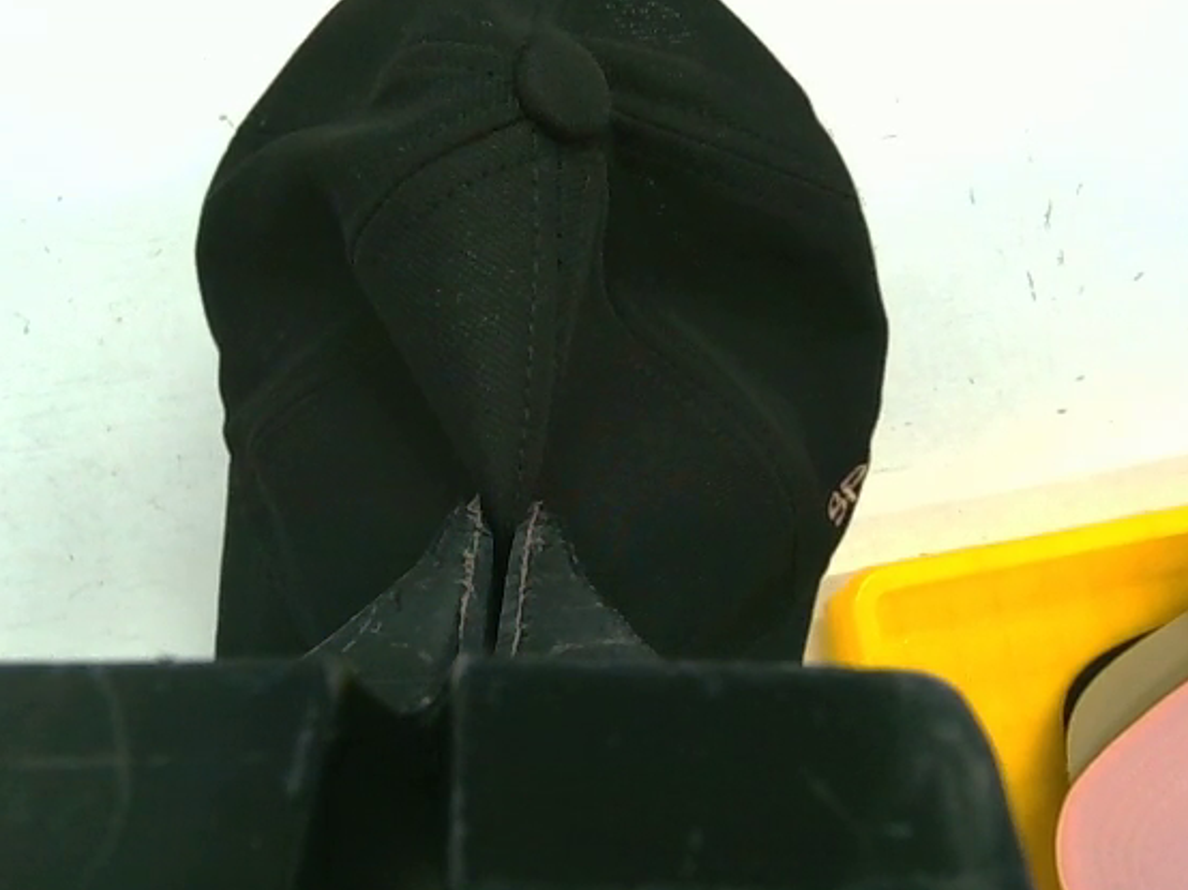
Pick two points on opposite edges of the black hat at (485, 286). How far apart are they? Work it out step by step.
Physical span ~ 14.3 cm
Edges: (202, 286), (878, 286)
Apparent span = 878 - 202 = 676 px
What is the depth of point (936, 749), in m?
0.03
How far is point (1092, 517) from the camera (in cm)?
43.5
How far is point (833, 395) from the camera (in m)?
0.19
